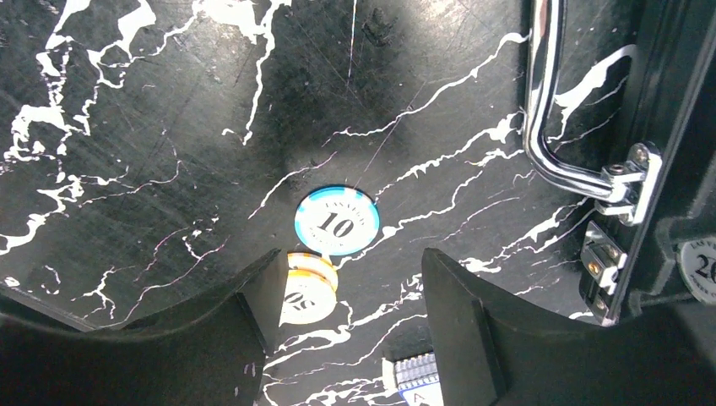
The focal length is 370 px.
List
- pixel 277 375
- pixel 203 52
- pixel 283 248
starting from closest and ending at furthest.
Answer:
1. pixel 203 52
2. pixel 283 248
3. pixel 277 375

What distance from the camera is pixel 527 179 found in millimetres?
169

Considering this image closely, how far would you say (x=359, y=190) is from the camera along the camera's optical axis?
16.7 cm

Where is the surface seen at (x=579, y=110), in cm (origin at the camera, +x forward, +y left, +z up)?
(14.9, -9.1, 4.0)

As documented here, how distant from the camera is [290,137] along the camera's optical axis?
14.9 cm

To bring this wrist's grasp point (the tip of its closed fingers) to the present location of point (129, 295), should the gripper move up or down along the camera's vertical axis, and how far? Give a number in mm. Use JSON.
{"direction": "down", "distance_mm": 30}

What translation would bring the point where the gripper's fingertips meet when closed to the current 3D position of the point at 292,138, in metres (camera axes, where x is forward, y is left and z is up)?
(0.000, 0.025, 0.047)

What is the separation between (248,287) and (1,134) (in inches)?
5.03

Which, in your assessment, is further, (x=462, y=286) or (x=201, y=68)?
(x=201, y=68)

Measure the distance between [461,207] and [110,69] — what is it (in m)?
0.154

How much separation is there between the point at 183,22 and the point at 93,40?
0.105ft

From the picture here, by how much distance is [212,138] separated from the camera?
147 mm

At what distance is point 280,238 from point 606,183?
0.142 metres

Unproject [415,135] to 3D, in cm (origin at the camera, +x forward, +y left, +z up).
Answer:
(15.2, -2.4, 2.9)

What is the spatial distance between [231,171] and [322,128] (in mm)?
44

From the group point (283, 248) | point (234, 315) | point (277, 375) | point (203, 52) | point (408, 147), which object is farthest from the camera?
point (277, 375)

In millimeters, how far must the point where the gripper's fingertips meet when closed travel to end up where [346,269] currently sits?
51

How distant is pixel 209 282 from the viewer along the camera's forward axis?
0.649 ft

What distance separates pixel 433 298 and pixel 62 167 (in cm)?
15.8

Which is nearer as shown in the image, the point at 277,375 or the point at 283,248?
the point at 283,248

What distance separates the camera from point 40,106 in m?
0.135

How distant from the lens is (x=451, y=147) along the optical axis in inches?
6.16

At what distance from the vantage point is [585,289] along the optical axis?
0.640 ft

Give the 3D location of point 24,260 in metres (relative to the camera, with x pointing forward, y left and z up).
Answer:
(0.181, 0.167, -0.027)

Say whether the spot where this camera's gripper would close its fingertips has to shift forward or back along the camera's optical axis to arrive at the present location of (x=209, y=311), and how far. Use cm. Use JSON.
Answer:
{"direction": "back", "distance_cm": 6.8}

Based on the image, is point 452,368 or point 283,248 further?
point 283,248

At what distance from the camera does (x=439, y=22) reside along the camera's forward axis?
0.414 feet
